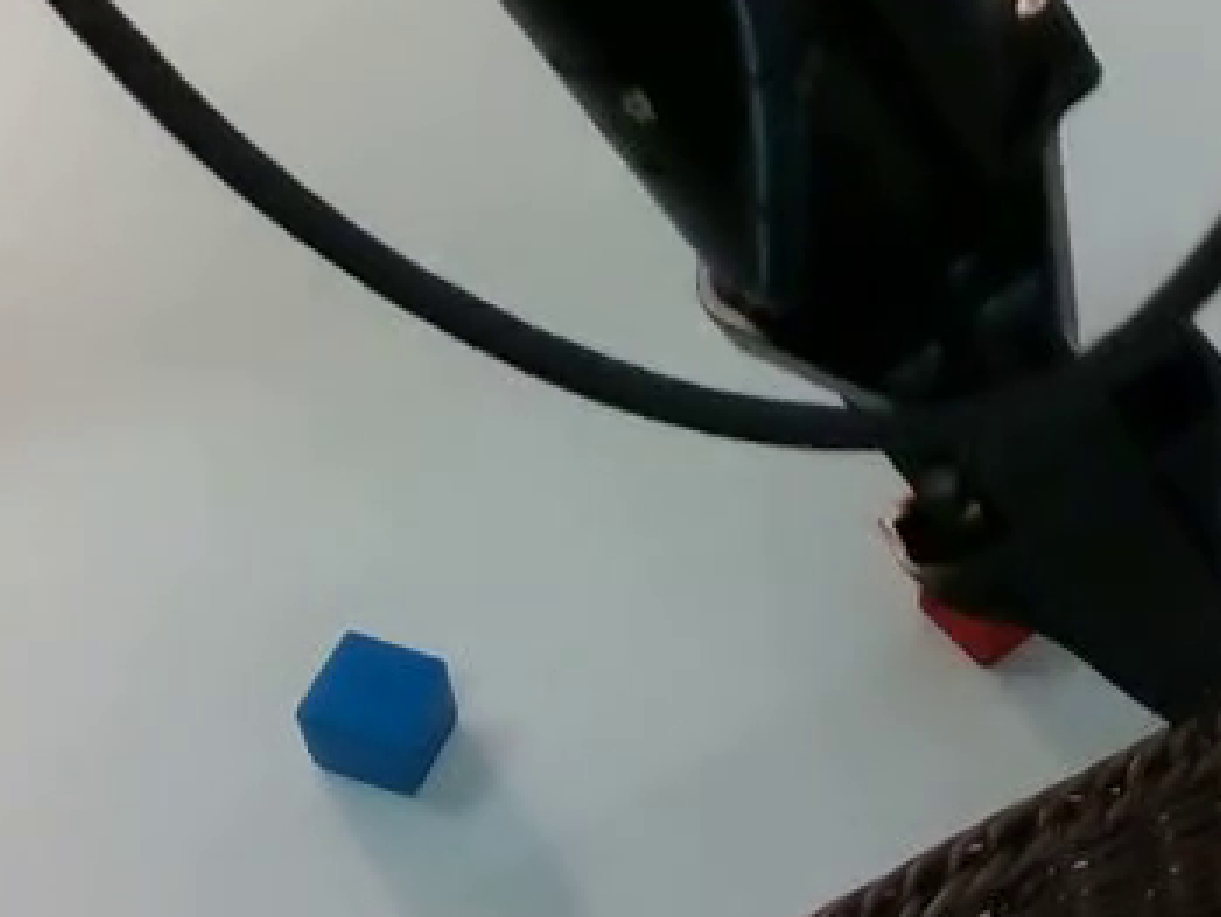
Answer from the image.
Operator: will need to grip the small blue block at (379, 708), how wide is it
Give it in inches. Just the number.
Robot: 1.5
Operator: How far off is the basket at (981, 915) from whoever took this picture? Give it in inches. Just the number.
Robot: 18.5
